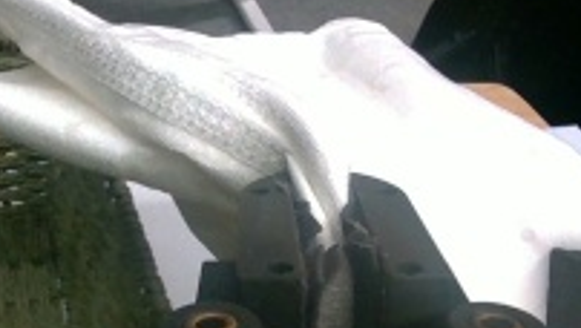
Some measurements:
Input: Estimate the distance between the camera and pixel (291, 7).
Output: Maybe 2049 millimeters.
Input: From this vantage point, how far off is pixel (484, 220)?
Output: Its depth is about 137 millimeters.
Input: Give me the range from the camera to pixel (294, 300).
Output: It's 80 millimeters away.
Input: Give the depth of pixel (545, 297) relative to the camera.
Output: Somewhere near 132 millimeters.
Input: Which is at a greater distance from the camera, pixel (96, 300) or pixel (151, 274)?
Output: Pixel (96, 300) is farther.
Input: Find the distance between pixel (522, 234) and the camera.
Output: It's roughly 134 millimeters from the lens.
Input: What's the distance between pixel (151, 274) and pixel (522, 234)?
Output: About 119 millimeters.
